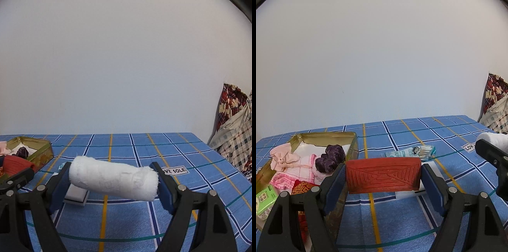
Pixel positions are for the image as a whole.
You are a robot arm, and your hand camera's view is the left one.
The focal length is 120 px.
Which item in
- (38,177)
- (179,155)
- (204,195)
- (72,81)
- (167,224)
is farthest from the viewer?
(72,81)

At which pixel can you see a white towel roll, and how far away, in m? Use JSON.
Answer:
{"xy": [113, 177], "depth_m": 0.084}

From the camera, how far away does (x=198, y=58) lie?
452 mm

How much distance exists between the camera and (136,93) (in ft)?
1.50

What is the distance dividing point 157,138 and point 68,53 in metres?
0.50

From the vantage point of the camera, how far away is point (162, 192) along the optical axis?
80mm

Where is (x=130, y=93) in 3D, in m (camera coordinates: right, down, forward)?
(0.021, -0.125, 0.455)

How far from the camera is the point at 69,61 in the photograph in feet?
1.31

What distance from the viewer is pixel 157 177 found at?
88mm

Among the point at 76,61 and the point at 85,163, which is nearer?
the point at 85,163

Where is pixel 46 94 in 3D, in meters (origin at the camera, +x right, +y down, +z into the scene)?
(-0.335, -0.141, 0.420)

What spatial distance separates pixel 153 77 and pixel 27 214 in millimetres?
549

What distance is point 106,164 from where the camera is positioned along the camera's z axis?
0.09 m

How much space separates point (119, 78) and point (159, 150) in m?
0.30

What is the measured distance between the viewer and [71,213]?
0.435ft

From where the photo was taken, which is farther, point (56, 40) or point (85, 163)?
point (56, 40)

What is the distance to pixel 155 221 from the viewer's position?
0.13 m

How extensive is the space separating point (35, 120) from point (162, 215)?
583 millimetres
